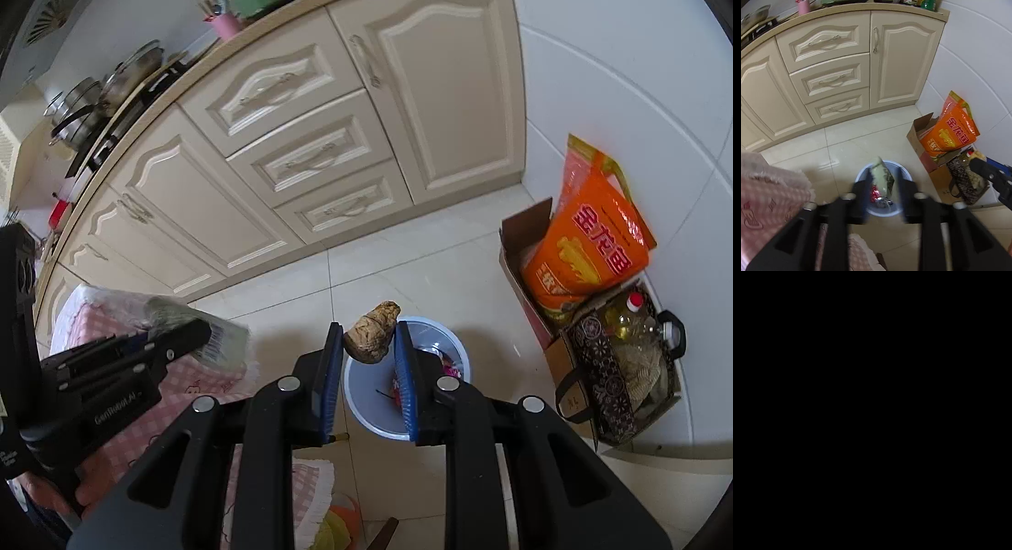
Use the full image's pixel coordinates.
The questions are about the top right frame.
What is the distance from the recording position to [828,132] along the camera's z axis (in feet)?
3.034

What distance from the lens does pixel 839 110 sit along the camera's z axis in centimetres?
83.0

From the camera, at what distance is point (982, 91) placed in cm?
42.0

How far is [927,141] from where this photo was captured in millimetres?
743

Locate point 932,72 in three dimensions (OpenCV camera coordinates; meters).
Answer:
(0.368, -0.419, 0.719)

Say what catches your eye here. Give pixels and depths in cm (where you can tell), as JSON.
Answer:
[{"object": "cardboard box", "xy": [918, 138]}, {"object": "light blue bin", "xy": [904, 170]}, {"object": "pink checked tablecloth", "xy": [752, 198]}, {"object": "orange bag", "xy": [953, 131], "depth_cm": 61.6}, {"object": "pale green wrapper", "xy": [883, 177]}, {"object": "patterned bag", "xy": [963, 179], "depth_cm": 48.9}]

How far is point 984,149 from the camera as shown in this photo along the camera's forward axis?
0.494 metres

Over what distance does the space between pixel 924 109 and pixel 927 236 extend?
103.0 centimetres

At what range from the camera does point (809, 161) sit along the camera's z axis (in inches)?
31.84

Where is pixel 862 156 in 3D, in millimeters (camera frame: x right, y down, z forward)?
(-94, 141, 846)

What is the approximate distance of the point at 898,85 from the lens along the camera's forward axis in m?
0.806

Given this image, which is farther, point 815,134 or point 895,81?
point 815,134

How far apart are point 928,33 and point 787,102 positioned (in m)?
0.865

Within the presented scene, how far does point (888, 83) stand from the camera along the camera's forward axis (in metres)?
0.761

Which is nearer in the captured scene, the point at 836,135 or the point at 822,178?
the point at 822,178

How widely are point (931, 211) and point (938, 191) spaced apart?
31.81 inches

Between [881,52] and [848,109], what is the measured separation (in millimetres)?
442

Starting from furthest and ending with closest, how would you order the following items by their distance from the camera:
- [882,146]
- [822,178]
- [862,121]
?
[862,121] → [882,146] → [822,178]
